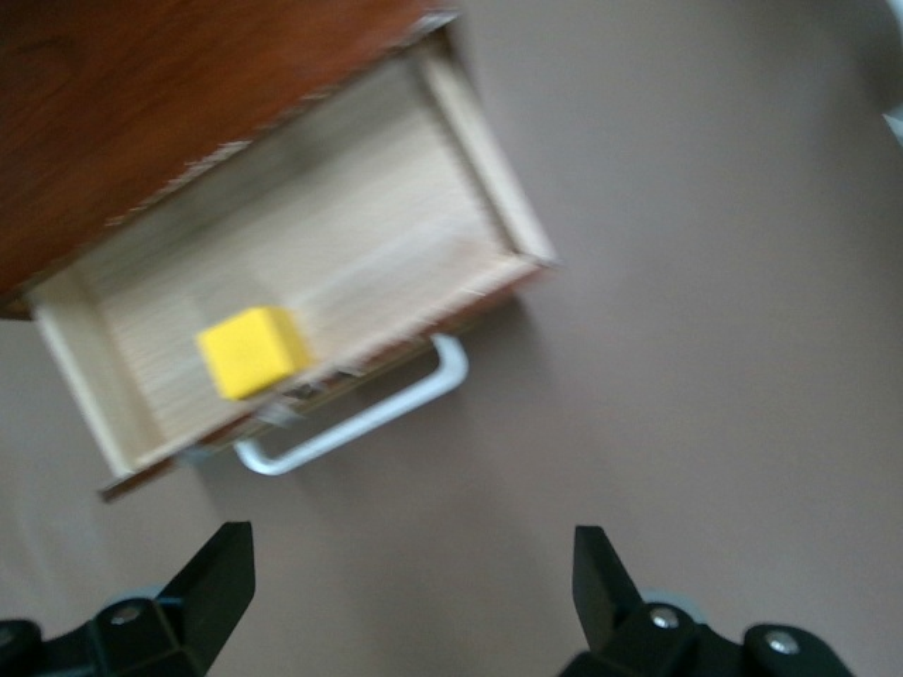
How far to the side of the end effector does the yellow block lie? Left by 0.116 meters.
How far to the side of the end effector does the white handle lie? Right by 0.009 meters.
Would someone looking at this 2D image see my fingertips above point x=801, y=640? Yes.
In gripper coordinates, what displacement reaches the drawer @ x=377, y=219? Left by 0.042 meters, up by 0.119 meters, forward by 0.243 meters.
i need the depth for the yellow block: Approx. 0.352 meters.
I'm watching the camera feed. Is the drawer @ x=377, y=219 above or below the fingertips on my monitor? Above.
